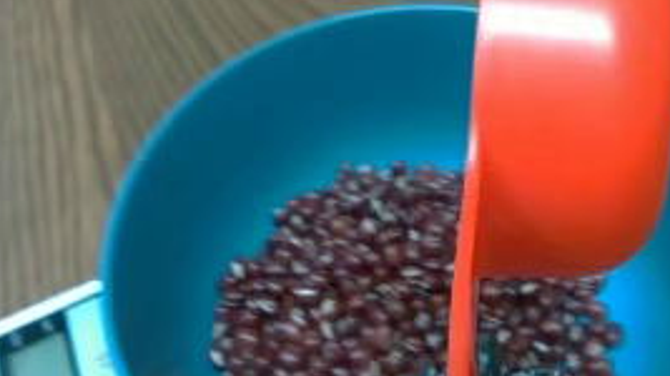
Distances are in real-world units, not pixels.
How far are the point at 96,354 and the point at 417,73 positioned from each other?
0.142m

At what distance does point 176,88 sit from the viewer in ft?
1.290

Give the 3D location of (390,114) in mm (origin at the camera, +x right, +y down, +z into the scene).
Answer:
(20, -26, 287)

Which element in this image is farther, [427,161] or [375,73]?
[427,161]

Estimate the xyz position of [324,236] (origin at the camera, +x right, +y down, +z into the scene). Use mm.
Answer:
(-2, 16, 272)

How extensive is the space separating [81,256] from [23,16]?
15.3 centimetres

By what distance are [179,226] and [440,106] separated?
0.096 meters

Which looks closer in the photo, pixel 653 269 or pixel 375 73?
pixel 653 269

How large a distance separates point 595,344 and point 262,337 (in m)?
0.101

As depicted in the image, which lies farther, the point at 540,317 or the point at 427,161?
the point at 427,161

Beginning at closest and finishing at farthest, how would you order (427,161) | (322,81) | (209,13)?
(322,81)
(427,161)
(209,13)

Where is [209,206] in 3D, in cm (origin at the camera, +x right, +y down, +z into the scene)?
(-3.7, 0.5, 26.1)

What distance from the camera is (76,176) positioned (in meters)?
0.365

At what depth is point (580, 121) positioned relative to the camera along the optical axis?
100 mm

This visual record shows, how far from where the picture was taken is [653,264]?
0.807ft

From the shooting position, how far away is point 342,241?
0.268m

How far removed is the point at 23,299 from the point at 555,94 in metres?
0.276

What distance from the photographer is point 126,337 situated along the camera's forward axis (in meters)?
0.209

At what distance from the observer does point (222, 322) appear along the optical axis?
251mm

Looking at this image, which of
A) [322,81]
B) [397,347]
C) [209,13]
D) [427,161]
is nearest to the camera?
[397,347]

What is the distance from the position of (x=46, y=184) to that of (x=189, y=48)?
0.092 meters

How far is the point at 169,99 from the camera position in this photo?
389 millimetres

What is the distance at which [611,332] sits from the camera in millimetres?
250
